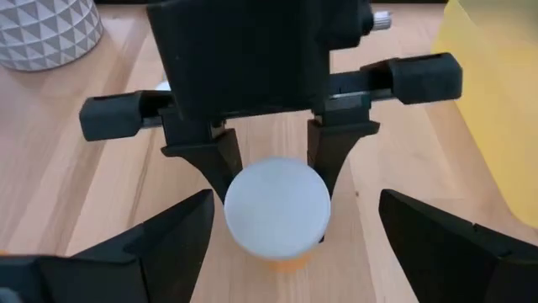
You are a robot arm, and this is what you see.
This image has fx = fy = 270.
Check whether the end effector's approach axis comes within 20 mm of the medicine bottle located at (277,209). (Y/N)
Y
